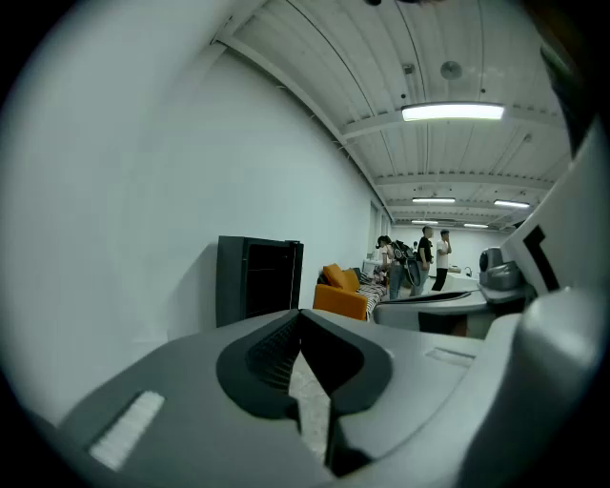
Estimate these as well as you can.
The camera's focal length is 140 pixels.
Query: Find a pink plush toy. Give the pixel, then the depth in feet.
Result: I don't see the pink plush toy anywhere in the frame.
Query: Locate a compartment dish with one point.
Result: I don't see the compartment dish anywhere in the frame.
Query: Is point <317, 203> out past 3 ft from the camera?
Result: Yes.
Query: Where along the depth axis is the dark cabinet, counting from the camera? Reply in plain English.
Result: The z-distance from the camera to the dark cabinet is 3.5 ft.
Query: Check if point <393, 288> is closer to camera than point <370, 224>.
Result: Yes.
